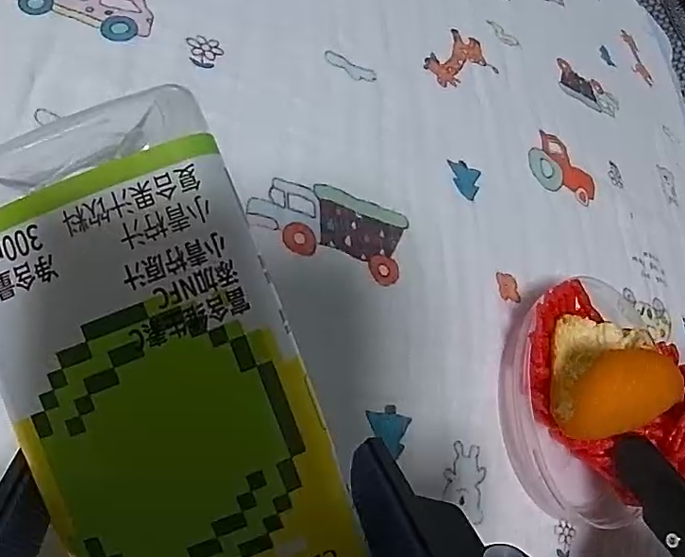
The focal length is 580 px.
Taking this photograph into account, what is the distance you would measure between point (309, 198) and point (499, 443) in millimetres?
104

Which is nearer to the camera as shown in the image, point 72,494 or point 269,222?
point 72,494

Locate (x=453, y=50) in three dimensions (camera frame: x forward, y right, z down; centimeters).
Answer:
(25.8, 5.7, -10.6)

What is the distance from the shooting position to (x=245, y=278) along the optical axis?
9.3 centimetres

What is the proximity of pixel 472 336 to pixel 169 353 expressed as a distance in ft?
0.438

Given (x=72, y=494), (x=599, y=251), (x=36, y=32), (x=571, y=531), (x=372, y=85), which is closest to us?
(x=72, y=494)

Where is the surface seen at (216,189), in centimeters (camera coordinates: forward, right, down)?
(9.3, -2.0, -1.5)

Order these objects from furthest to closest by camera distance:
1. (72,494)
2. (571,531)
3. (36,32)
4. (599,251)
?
(599,251) → (571,531) → (36,32) → (72,494)

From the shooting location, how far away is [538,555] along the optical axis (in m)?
0.184

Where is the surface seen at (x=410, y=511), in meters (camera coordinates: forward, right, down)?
(0.089, 0.012, 0.037)

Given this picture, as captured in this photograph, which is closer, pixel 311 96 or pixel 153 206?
pixel 153 206

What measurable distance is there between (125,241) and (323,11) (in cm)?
17.7

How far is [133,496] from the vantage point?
0.083m

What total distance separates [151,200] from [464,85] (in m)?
0.198

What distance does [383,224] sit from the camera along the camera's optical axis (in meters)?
0.198

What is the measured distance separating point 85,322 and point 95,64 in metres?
0.122

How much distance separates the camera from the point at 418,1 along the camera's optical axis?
0.263 m

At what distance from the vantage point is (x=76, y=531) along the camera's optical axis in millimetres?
81

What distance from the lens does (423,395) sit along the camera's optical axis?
18.1cm

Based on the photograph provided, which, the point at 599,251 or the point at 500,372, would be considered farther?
the point at 599,251

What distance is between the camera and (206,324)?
0.295 feet

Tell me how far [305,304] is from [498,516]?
0.097m

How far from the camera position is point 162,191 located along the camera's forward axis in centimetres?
9.0
